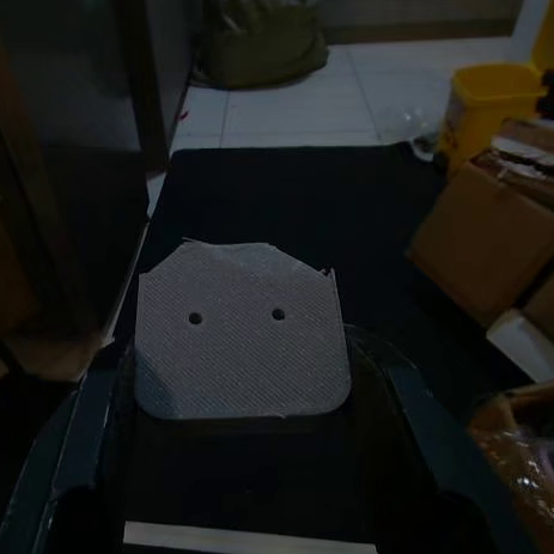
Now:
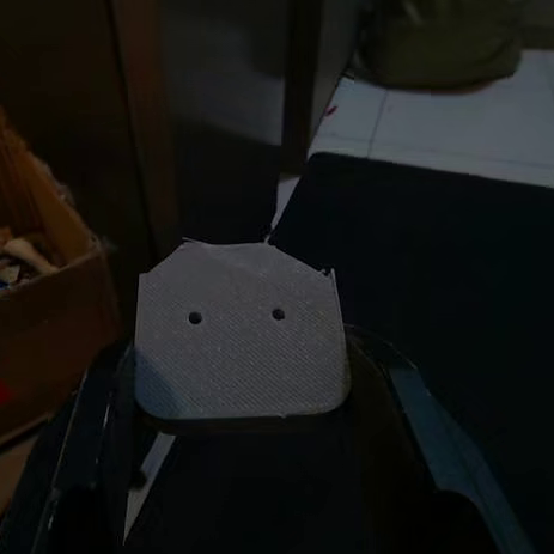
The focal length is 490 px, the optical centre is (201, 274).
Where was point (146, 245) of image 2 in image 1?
[35, 233]
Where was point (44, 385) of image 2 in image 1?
out of view
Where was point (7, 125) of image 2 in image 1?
out of view
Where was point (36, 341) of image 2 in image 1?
out of view
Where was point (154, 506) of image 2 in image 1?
hidden
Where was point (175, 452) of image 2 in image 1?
hidden
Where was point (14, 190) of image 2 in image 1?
out of view
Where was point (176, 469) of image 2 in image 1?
hidden
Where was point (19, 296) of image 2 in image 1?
out of view
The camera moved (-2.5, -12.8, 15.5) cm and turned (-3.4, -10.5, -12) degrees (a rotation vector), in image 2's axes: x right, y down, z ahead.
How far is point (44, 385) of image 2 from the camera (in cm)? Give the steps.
Same point in image 1: out of view, so can't triangulate
Depth: about 43.9 cm
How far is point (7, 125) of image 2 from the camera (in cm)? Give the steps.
Same point in image 1: out of view, so can't triangulate
Depth: about 54.4 cm
